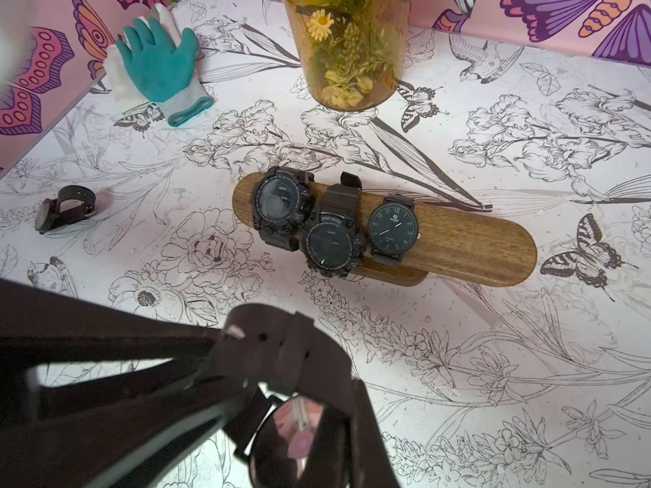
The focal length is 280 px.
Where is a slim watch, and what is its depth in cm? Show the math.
Location: (393, 229)
Endpoints: (389, 195), (397, 264)
Size in the image = √((397 − 389)² + (264 − 195)²) = 69 px
True size ≈ 5.3 cm
Distance from the camera = focal length × true size ÷ size in the image = 280 × 5.3 ÷ 69 = 21.5 cm
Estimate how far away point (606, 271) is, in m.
0.278
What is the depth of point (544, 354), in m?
0.254
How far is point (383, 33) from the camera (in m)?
0.323
